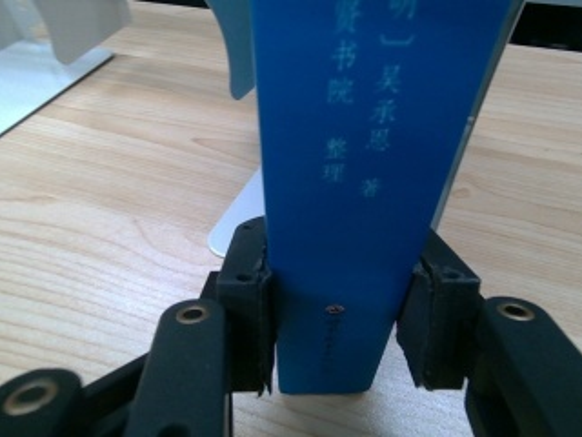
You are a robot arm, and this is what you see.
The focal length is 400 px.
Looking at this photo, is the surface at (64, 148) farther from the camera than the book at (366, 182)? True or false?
true

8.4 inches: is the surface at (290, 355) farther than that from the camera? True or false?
false

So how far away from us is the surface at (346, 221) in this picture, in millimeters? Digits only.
66

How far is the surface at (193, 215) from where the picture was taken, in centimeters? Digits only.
17.4

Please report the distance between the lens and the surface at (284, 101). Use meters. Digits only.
0.053

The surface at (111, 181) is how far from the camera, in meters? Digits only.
0.190

